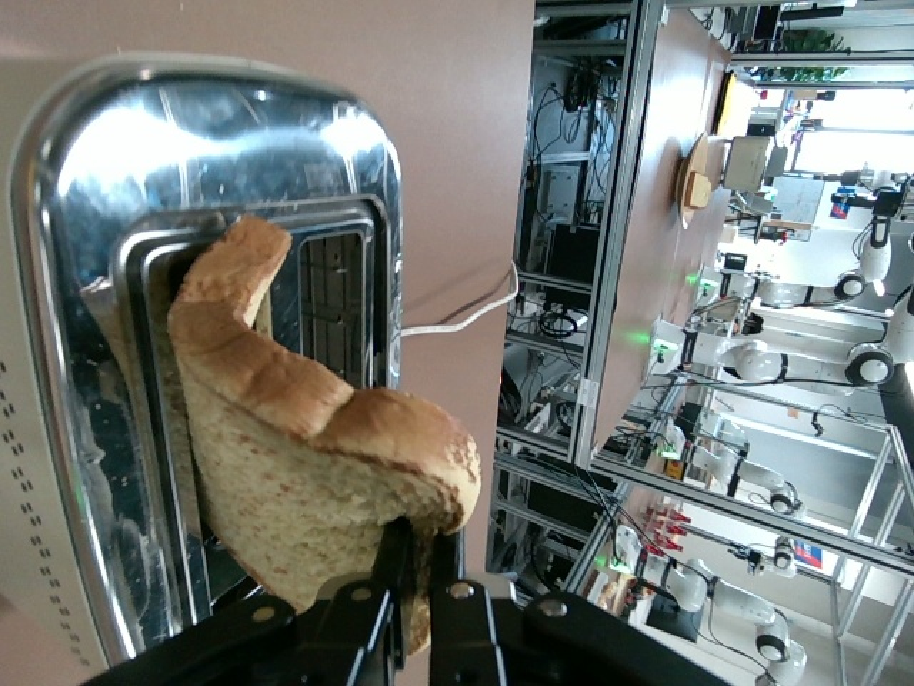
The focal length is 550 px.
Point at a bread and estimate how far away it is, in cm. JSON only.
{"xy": [312, 460], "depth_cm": 14.2}
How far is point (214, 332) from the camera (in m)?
0.150
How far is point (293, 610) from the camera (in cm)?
11.2
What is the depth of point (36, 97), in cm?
13.1
